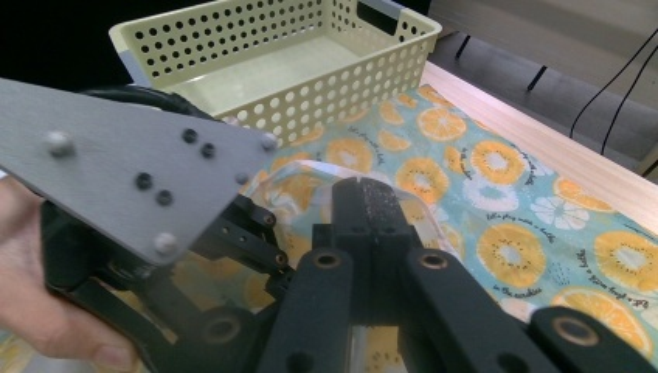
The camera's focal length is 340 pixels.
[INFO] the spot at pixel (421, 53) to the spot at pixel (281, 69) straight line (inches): 7.3
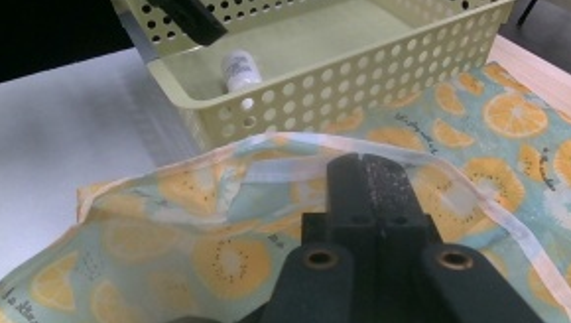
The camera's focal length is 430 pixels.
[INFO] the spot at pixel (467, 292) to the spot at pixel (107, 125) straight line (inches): 14.6
